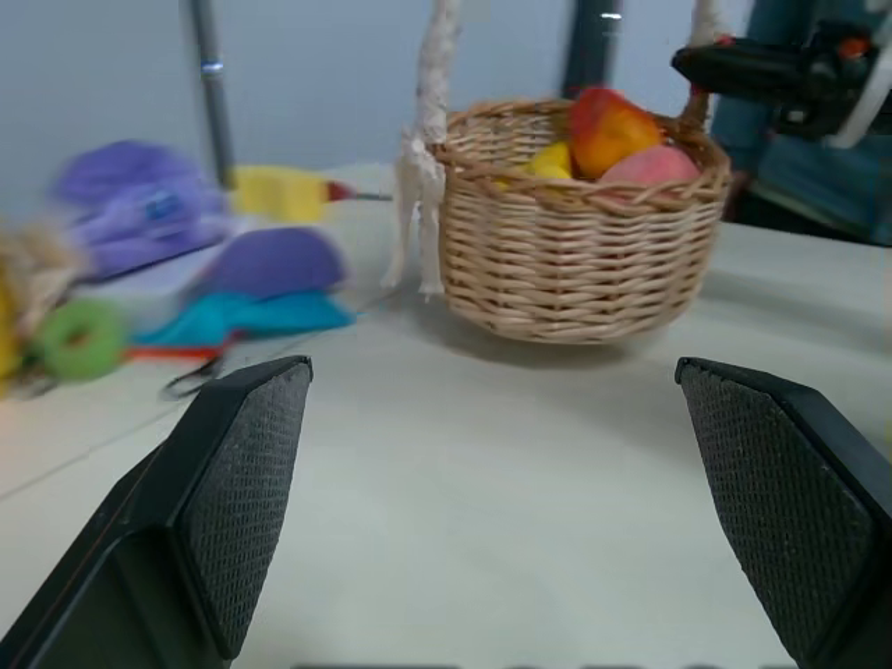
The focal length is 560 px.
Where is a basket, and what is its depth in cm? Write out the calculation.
Position in the image: (552, 261)
Endpoints: (439, 222), (718, 222)
Size in the image = 718 − 439 = 279 px
Physical size ≈ 16.1 cm
Depth = focal length × physical size ÷ size in the image = 560 × 16.1 ÷ 279 = 32.3 cm
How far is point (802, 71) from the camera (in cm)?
31.2
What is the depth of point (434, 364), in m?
0.349
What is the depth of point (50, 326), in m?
0.322
